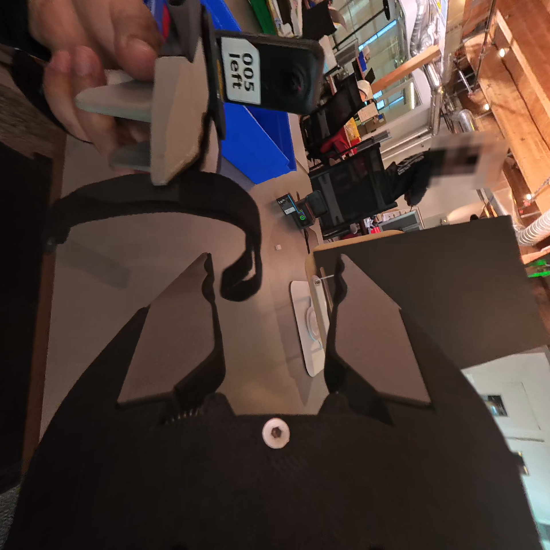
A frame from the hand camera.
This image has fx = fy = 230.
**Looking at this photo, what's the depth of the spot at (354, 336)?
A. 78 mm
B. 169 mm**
A

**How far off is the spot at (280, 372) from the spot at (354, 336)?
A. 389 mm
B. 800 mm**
A

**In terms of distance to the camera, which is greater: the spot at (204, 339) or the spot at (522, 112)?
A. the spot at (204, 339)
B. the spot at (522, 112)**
B

